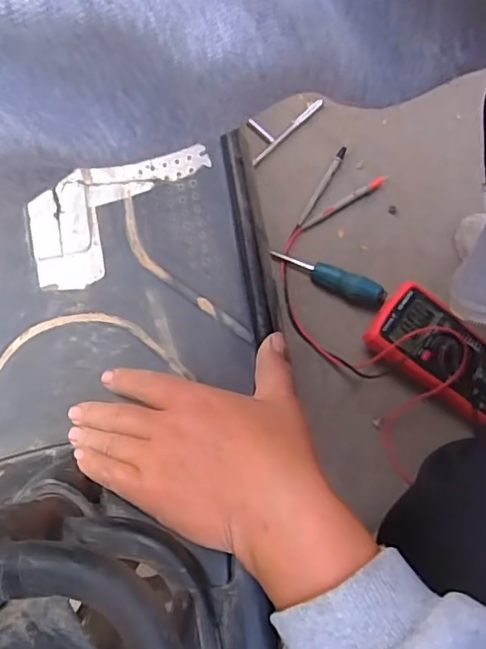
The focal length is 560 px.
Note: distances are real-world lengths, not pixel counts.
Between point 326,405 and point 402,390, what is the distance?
0.090 m

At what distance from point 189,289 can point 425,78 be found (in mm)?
204

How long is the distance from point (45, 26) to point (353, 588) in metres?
0.242

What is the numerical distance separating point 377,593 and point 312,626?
0.111ft

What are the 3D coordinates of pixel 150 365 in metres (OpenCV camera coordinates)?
(-0.062, 0.028, 0.372)

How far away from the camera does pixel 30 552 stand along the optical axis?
21.0cm

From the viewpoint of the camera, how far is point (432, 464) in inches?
14.74

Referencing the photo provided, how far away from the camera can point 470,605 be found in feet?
0.833

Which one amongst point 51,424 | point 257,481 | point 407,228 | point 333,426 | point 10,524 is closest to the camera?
point 10,524

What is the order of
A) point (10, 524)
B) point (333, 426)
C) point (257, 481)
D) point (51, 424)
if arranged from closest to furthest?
point (10, 524) < point (257, 481) < point (51, 424) < point (333, 426)

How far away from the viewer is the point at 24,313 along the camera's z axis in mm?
392

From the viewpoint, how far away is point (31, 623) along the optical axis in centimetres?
21.9

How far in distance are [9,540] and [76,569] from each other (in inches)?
1.41

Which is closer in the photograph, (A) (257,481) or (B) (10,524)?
(B) (10,524)

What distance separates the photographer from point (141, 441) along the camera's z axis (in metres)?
0.312

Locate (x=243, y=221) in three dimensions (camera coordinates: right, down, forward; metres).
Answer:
(0.000, -0.072, 0.403)

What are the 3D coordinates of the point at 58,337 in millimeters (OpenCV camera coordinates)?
(-130, 10, 386)

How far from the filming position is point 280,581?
10.18 inches

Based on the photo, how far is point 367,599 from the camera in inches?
9.76

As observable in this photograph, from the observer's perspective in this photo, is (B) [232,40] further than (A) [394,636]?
No

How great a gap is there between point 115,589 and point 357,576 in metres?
0.113

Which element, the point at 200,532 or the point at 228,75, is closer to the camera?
the point at 228,75

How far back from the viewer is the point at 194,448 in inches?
11.55
